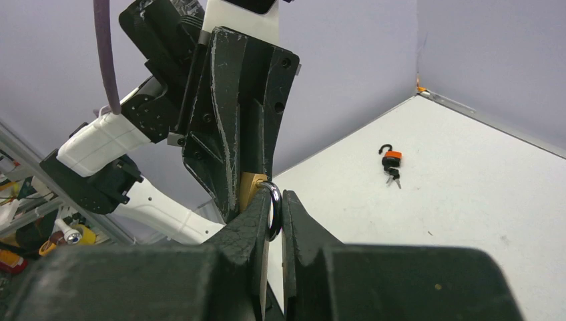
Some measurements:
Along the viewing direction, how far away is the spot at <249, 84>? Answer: 202 millimetres.
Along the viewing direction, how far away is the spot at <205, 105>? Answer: 201 millimetres.
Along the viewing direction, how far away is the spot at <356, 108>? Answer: 924 millimetres.
